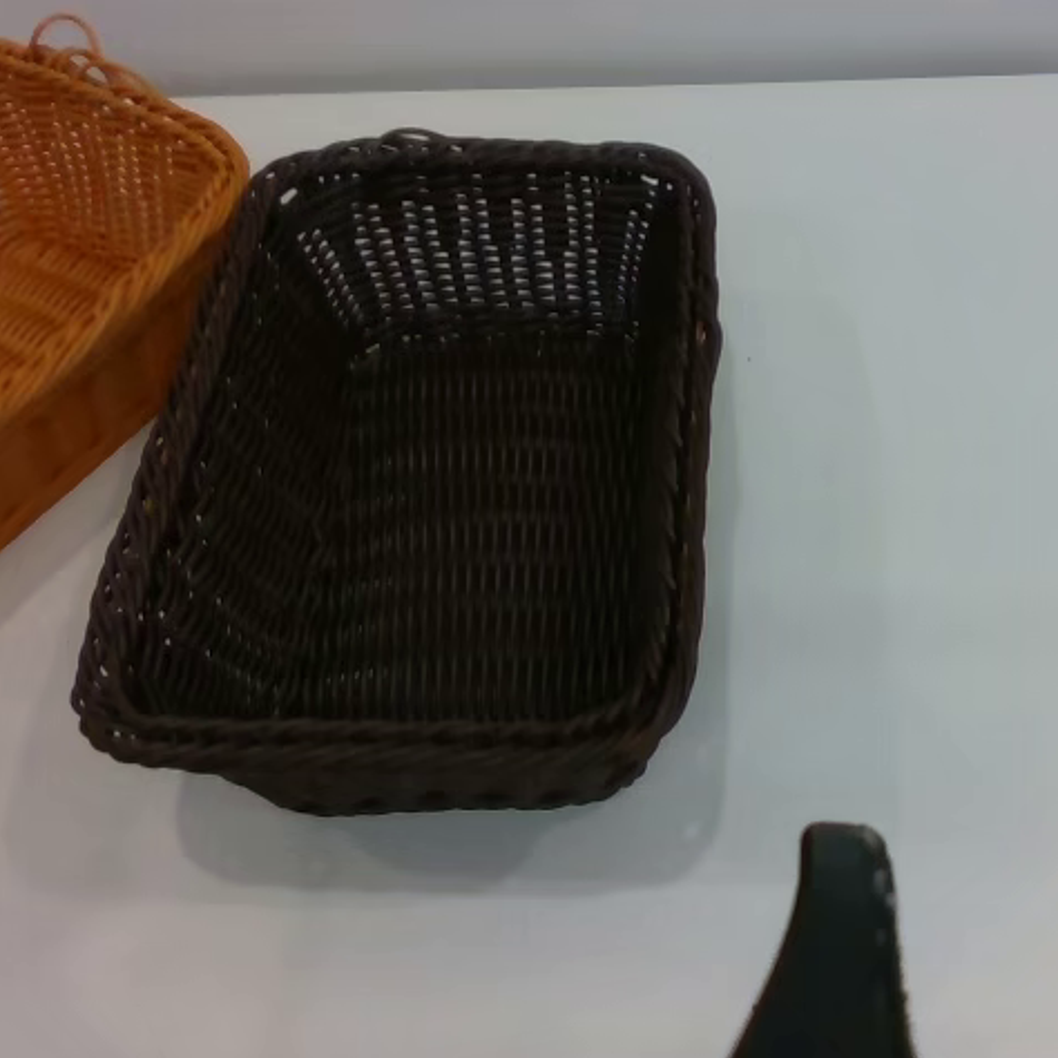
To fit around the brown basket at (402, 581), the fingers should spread 205 mm.
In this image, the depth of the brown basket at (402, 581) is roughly 565 mm.
